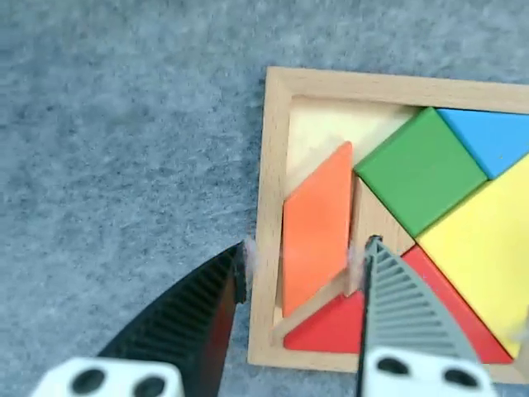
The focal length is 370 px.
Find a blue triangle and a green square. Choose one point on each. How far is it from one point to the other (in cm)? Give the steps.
Blue triangle: at (493, 136), depth ≈ 13.7 cm
Green square: at (417, 169), depth ≈ 13.9 cm
Gap across the image ≈ 2.9 cm
Depth gap = 13.9 − 13.7 = 0.2 cm
Distance = √(gap across the image² + depth gap²) = √(2.9² + 0.2²) = 2.9 cm
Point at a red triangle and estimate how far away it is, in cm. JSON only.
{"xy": [335, 327], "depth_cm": 15.2}
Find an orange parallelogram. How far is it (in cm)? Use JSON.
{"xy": [316, 227], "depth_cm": 14.4}
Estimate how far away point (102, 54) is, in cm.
14.2
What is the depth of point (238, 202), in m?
0.152
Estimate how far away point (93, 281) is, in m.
0.158
